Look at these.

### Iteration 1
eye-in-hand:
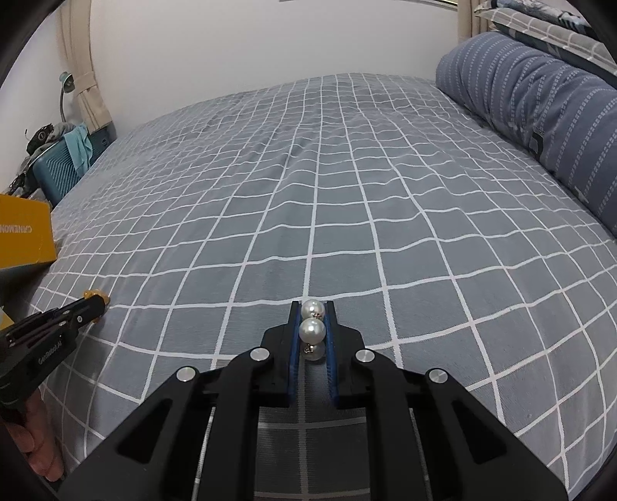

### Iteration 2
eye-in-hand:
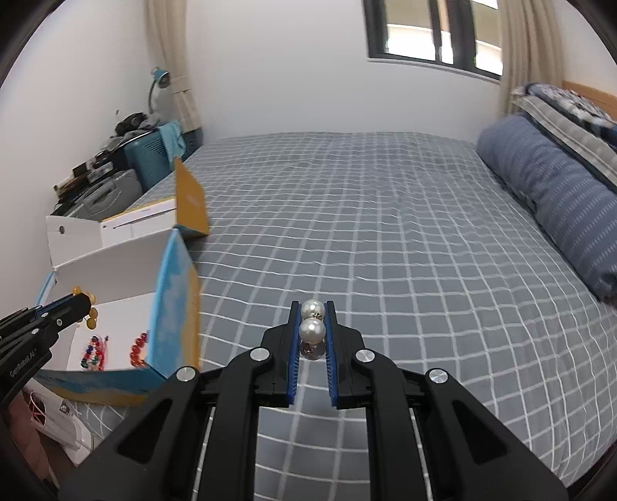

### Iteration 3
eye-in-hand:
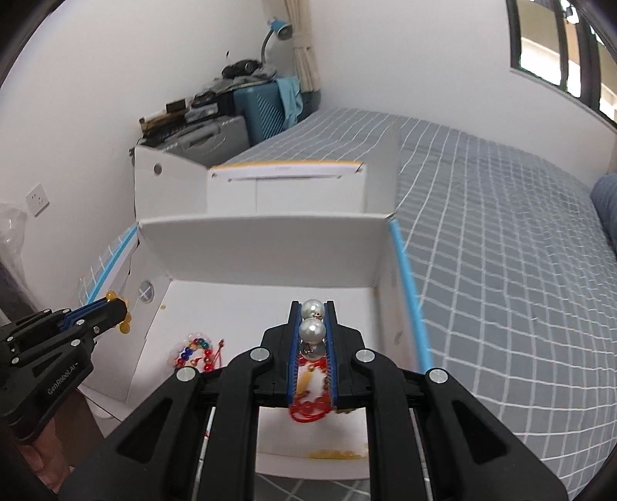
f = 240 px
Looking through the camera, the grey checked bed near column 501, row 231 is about 418 millimeters away.
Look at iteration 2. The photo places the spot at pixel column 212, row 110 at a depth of 1104 millimeters.
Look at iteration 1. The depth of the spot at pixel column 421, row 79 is 647 millimeters.
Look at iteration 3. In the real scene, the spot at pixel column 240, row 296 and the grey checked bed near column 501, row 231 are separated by 551 millimeters, point to point.
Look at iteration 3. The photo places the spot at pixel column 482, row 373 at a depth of 206 millimeters.
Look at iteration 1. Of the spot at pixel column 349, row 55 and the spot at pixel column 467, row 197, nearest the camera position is the spot at pixel column 467, row 197.
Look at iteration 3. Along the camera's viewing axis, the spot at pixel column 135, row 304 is 253 millimeters out.
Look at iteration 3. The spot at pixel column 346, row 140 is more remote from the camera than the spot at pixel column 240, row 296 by 540 millimeters.
